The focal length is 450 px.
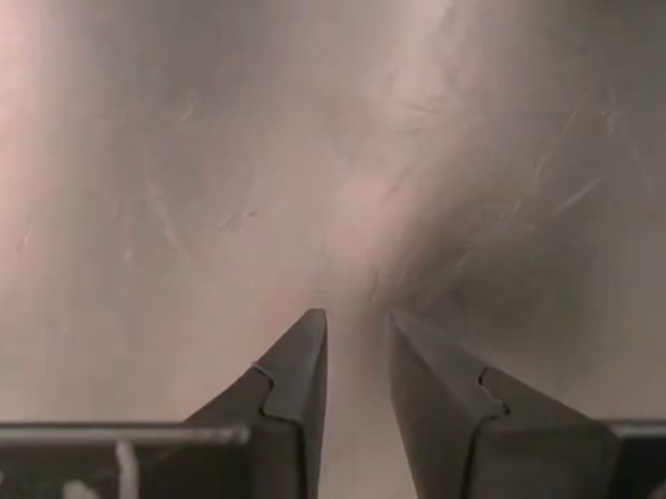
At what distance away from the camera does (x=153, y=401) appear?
187 mm

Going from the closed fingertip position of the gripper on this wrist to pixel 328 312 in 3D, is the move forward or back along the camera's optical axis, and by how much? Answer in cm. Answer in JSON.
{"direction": "forward", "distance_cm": 6.1}

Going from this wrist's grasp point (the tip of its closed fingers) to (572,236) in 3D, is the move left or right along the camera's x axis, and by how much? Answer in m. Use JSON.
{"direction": "right", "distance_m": 0.074}

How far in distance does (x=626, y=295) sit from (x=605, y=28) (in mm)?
89

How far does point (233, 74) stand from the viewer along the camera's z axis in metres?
0.18

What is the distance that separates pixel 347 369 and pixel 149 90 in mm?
141

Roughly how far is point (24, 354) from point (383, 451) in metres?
0.17

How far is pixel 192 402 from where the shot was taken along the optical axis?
0.18 m

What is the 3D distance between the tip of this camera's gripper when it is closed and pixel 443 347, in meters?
0.03

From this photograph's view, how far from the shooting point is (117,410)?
190mm

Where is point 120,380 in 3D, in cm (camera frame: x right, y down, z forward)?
(-9.3, 5.7, 19.0)

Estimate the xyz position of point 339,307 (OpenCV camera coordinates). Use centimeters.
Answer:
(0.2, 2.2, 17.0)

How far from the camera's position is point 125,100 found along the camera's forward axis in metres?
0.19

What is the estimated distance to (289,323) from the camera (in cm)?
17.4

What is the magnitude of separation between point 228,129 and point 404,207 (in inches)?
3.02

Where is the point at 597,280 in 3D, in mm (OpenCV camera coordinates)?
(88, 10, 151)

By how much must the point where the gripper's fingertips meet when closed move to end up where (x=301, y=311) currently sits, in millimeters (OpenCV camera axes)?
(-18, 4, 63)

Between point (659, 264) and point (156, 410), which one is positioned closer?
point (659, 264)

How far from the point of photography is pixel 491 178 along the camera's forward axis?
0.16 meters

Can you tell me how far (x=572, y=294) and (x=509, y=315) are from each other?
2.1 centimetres

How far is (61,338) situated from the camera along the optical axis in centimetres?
19.6

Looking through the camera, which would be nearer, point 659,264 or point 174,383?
point 659,264

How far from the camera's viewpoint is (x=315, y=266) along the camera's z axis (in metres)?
0.17

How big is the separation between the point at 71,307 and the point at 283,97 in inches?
5.16
